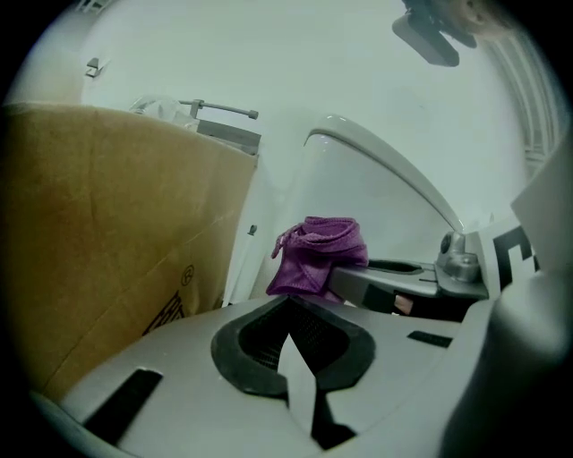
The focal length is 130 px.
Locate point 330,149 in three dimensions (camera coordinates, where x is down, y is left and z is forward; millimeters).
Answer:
(-80, -44, 123)

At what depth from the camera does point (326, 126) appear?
0.118 meters

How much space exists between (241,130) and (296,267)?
350 millimetres

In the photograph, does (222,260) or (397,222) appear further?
(222,260)

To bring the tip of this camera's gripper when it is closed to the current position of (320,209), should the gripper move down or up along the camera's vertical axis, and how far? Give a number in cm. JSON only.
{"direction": "up", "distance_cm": 7.4}

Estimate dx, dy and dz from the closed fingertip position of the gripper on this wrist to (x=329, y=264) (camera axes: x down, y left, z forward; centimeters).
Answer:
(-1.8, -3.3, 1.8)

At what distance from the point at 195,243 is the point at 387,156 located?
271mm

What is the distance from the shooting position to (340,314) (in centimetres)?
7.1

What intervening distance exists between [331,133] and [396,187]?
10.1cm

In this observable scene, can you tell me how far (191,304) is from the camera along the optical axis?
19.8 cm

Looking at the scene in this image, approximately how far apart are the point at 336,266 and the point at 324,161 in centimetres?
10.7

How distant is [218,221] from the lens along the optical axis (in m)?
0.233

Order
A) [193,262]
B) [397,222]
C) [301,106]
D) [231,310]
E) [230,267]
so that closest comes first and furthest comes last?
[231,310] → [397,222] → [193,262] → [301,106] → [230,267]

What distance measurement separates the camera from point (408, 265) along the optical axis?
10.3 centimetres

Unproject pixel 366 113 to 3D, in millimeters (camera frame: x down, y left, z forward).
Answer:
(-299, -206, 256)

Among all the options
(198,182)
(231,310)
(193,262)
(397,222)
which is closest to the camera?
(231,310)

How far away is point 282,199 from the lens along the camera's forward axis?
0.352m

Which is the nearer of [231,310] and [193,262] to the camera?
[231,310]

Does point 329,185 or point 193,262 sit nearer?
point 329,185

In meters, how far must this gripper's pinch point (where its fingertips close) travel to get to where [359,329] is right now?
0.063

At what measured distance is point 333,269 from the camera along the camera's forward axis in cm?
12.7

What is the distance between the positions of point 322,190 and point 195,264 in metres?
0.217

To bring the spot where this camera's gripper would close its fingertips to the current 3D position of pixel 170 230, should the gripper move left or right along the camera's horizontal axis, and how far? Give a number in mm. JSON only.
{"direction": "left", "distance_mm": 128}

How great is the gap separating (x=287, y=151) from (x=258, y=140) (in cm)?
7.9

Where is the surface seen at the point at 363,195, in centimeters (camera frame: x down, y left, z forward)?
(-3.8, -8.8, 14.1)

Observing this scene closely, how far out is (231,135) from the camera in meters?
0.291

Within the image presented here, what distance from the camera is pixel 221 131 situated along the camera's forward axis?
0.284 m
